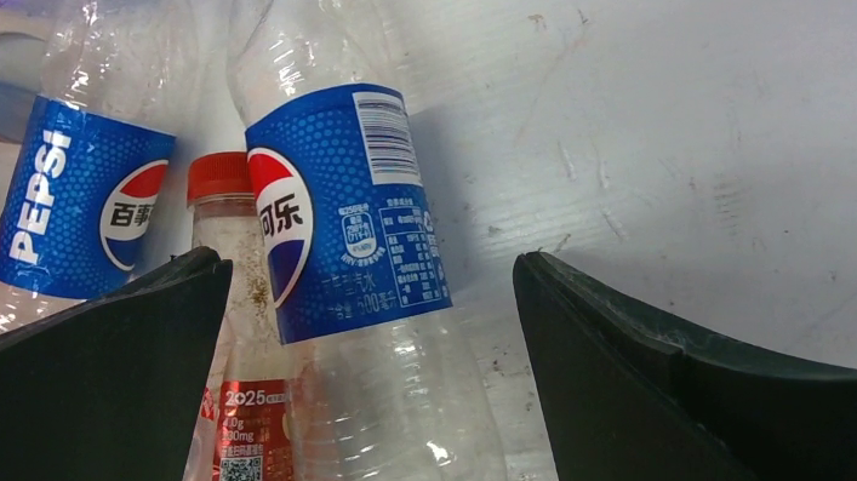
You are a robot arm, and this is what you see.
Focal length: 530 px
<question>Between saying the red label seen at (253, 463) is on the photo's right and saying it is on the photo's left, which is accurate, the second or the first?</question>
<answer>The second</answer>
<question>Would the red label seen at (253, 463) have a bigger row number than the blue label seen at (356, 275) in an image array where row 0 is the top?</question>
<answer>Yes</answer>
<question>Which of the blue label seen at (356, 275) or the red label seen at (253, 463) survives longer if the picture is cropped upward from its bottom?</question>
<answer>The blue label</answer>
